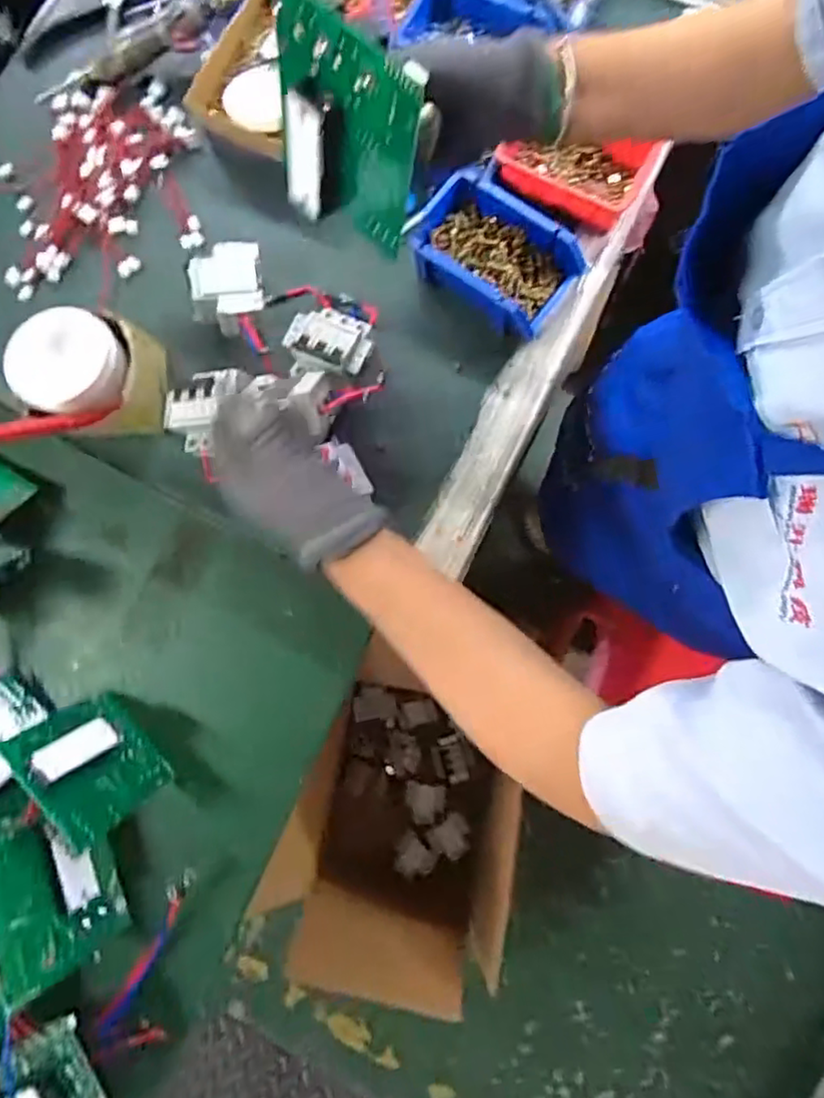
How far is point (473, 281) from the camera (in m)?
0.602
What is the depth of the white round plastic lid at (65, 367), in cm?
59.8
